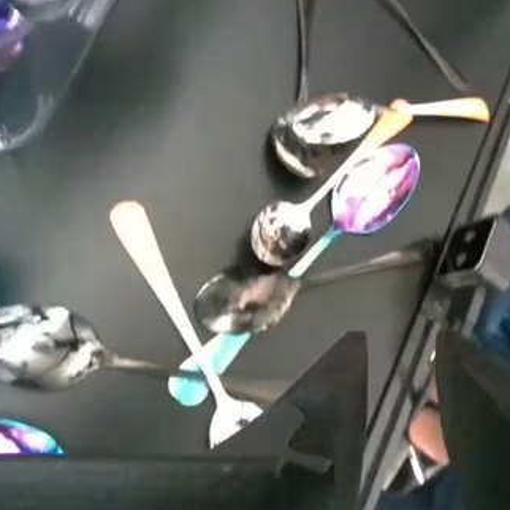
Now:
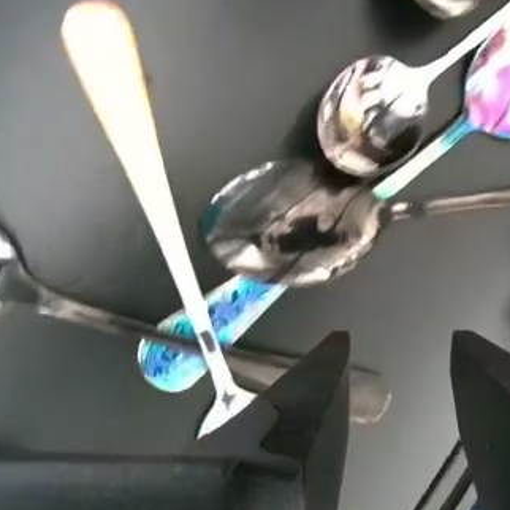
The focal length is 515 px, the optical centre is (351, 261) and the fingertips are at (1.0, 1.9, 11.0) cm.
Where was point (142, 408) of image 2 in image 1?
[174, 417]
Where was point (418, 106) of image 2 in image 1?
[305, 224]
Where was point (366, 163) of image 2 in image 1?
[280, 259]
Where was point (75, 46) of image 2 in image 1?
[116, 224]
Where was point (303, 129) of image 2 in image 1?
[242, 246]
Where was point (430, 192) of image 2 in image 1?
[324, 269]
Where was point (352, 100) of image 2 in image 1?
[267, 226]
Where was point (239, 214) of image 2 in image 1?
[215, 299]
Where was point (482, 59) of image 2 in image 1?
[337, 193]
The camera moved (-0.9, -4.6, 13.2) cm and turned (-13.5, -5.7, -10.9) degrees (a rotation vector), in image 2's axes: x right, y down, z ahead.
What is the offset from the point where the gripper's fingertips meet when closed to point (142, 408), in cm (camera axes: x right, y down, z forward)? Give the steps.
In image 1: (174, 417)
Lens distortion: small
With the camera's turn undone = (174, 417) rotated by (13.5, 5.7, 10.9) degrees = (221, 260)
Disparity in y = 260 - 408 = -148 px
Pixels from centre = 260 - 261 = -1 px
Depth = (focal length · move down - pixels from centre · move ahead) / disparity = (515 · (-4.6) - (-1) · 13.2) / (-148) = (-2369 - (-13.2)) / (-148) = -2355.8 / (-148) = 15.9 cm
Right of the camera = (x - centre x) · depth / focal length = (142 - 351) · 15.9 / 515 = -6.5 cm
Down from the camera = (y - centre y) · depth / focal length = (408 - 261) · 15.9 / 515 = 4.5 cm
Offset = (right, down, depth) - fingertips = (-6.5, 4.5, 15.9) - (1.0, 1.9, 11.0) = (-7.5, 2.6, 4.9) cm
Is that point where the fingertips would close? no
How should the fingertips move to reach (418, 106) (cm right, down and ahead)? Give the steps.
In image 1: (305, 224)
Lens distortion: small
With the camera's turn undone = (305, 224) rotated by (13.5, 5.7, 10.9) degrees = (375, 95)
Disparity in x = 375 - 418 = -43 px
Pixels from centre = 375 - 351 = 24 px
Depth = (focal length · move right - pixels from centre · move ahead) / disparity = (515 · (-0.9) - 24 · 13.2) / (-43) = (-463.5 - 316.8) / (-43) = -780.3 / (-43) = 18.1 cm
Right of the camera = (x - centre x) · depth / focal length = (418 - 351) · 18.1 / 515 = 2.4 cm
Down from the camera = (y - centre y) · depth / focal length = (106 - 261) · 18.1 / 515 = -5.4 cm
Offset = (right, down, depth) - fingertips = (2.4, -5.4, 18.1) - (1.0, 1.9, 11.0) = (1.4, -7.3, 7.1) cm
Is that point where the fingertips would close? no
